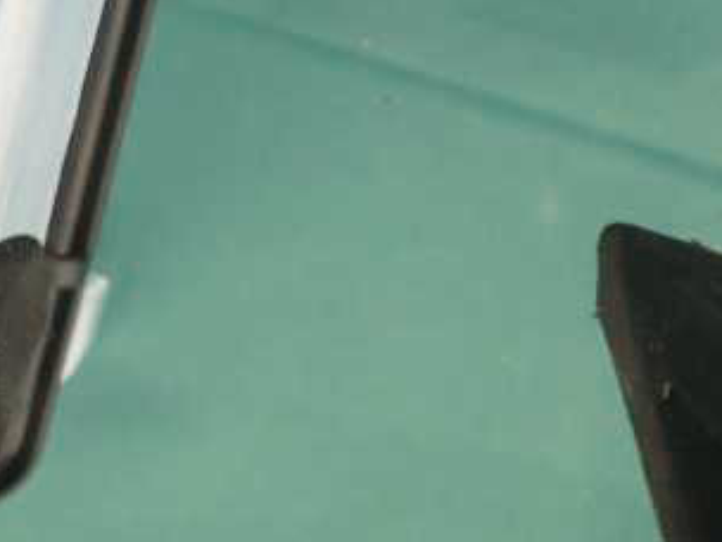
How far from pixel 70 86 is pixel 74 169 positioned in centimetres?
5.2

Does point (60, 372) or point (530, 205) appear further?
point (530, 205)

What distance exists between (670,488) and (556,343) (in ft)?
0.807

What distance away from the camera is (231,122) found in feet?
1.236

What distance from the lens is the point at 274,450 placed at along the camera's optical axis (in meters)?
0.396

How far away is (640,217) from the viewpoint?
375 millimetres

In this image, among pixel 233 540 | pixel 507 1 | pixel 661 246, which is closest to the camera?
pixel 661 246

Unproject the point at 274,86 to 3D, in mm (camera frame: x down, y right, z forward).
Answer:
(-45, -21, 374)

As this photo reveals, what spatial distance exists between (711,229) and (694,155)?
1.9 centimetres

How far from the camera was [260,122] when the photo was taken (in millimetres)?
376

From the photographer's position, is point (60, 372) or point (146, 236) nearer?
point (60, 372)

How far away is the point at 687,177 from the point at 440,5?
72 mm

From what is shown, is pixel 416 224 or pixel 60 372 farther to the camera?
pixel 416 224

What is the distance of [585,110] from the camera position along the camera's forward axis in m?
0.369

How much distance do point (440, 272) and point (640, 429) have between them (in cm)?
23.4

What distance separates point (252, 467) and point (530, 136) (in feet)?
0.361

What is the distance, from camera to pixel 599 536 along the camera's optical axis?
394 millimetres

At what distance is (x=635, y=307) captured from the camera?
147 millimetres

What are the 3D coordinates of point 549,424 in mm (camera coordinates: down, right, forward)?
(38, 47, 388)

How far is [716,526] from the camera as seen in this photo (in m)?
0.129

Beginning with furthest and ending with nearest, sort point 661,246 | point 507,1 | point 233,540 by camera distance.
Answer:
point 233,540, point 507,1, point 661,246

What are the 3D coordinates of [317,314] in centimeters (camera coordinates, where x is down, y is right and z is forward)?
(1.1, -1.1, 38.7)

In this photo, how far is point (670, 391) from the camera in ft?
0.455
